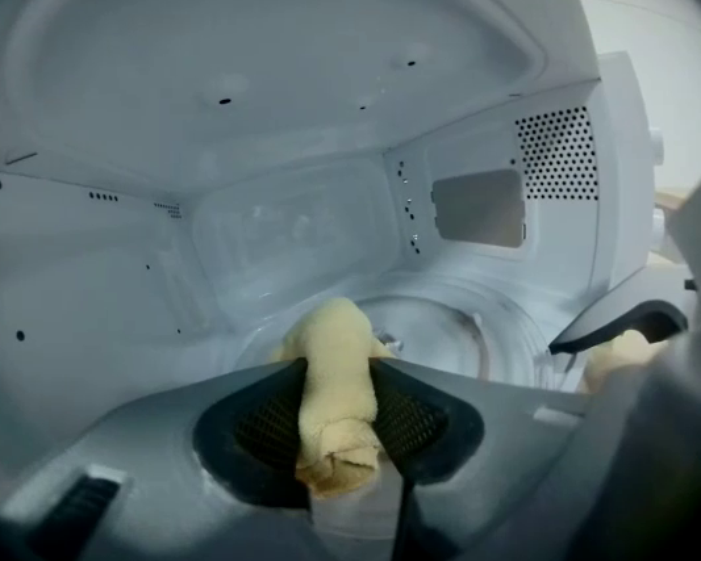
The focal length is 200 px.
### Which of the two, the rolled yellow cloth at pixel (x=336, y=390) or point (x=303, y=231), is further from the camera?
Point (x=303, y=231).

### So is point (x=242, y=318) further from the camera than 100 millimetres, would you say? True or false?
True.

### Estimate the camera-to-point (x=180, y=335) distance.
141 millimetres.

